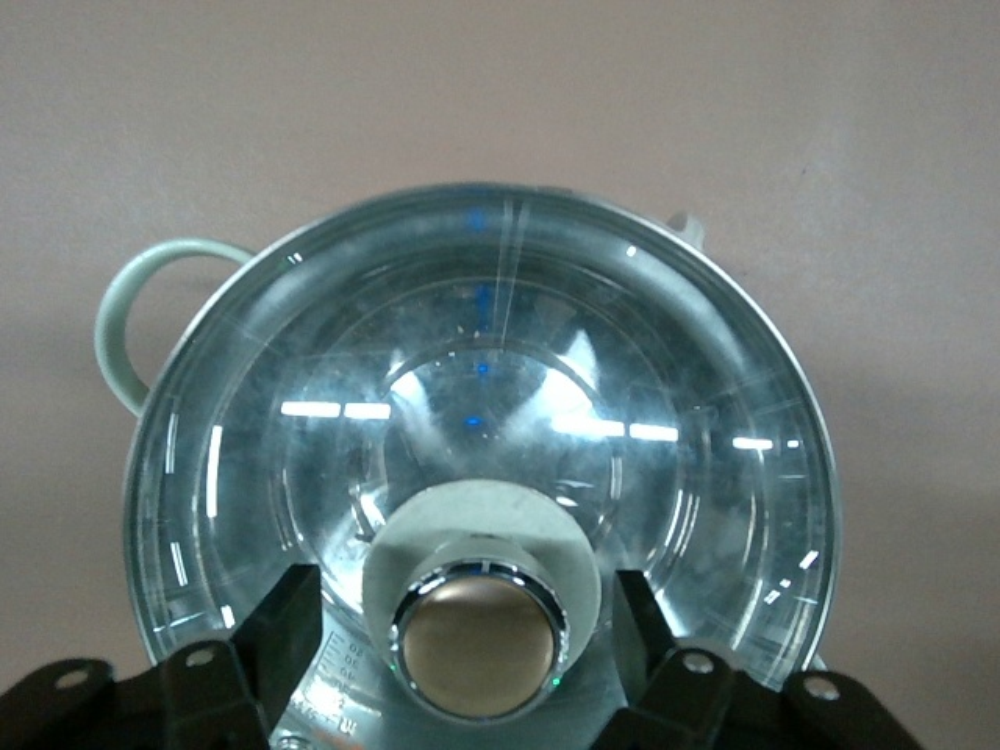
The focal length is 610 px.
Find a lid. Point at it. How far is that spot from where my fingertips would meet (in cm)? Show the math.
Where the fingertips would meet: pixel (466, 610), depth ≈ 16.4 cm
Lid: pixel (355, 414), depth ≈ 26.2 cm
Forward = object depth - fingertip depth = 26.2 - 16.4 = 9.8 cm
Right of the fingertips ≈ -5.4 cm
Down from the fingertips ≈ -4.8 cm
Straight-line distance = sqrt(forward^2 + right^2 + down^2) = sqrt(9.8^2 + (-5.4)^2 + (-4.8)^2) = 12.2 cm
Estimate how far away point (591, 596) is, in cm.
17.2
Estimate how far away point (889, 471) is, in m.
0.34
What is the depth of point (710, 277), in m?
0.20
